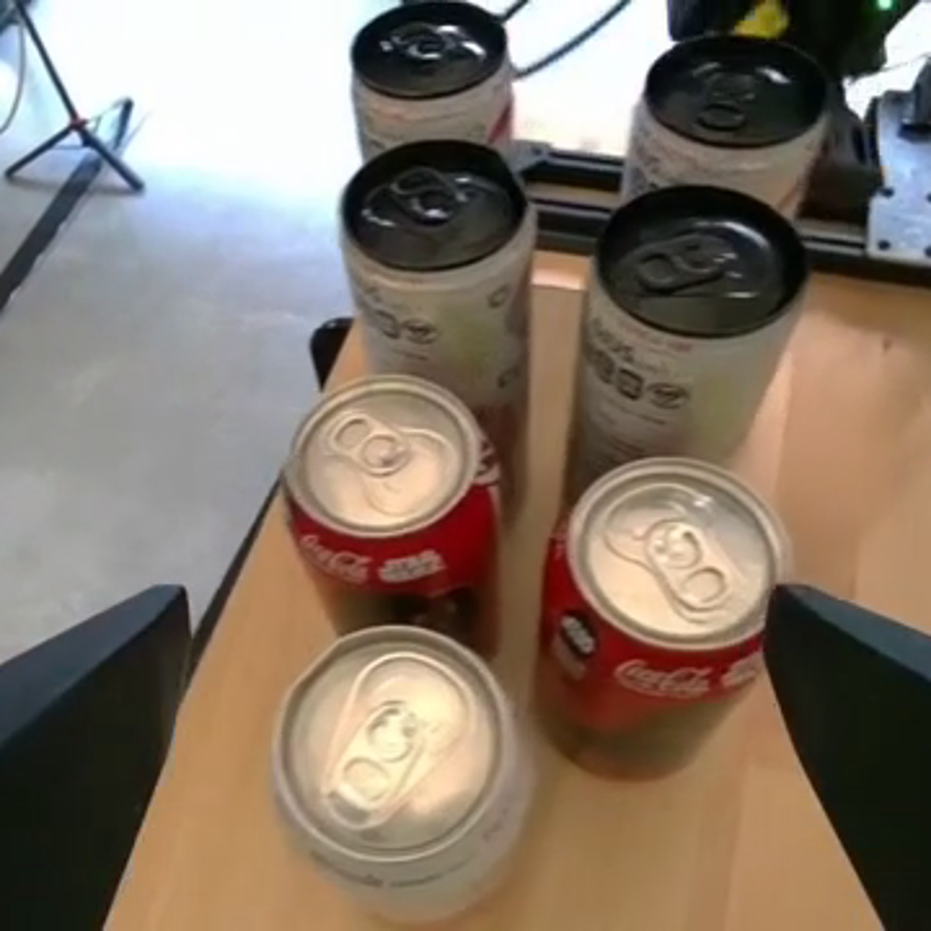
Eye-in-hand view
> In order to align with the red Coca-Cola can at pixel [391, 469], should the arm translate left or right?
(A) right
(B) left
B
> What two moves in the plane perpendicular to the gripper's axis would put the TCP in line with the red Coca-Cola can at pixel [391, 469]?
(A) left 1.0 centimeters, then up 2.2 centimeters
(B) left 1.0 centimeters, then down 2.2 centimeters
B
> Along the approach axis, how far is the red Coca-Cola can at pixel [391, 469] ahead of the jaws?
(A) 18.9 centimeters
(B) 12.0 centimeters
B
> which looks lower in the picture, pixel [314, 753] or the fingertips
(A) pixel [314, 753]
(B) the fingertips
A
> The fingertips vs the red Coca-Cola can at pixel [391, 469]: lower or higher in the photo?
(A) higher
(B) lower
B
